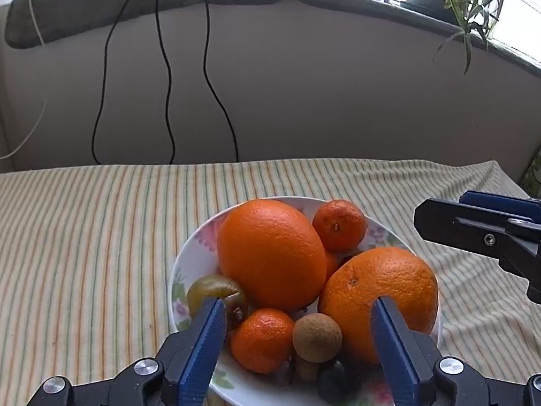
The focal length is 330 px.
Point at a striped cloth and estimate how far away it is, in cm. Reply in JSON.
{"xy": [30, 276], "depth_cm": 19.3}
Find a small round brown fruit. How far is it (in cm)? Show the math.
Position in the image: (318, 339)
Opposite edges: (292, 338), (342, 338)
Size in pixels = 342 - 292 = 50 px
Actual size ≈ 2.5 cm
Distance from the camera = focal length · actual size / size in pixels = 330 · 2.5 / 50 = 16.5 cm
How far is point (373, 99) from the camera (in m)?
0.520
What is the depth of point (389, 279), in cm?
16.6
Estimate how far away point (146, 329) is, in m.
0.192
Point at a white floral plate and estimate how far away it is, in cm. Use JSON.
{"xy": [282, 401], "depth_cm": 15.4}
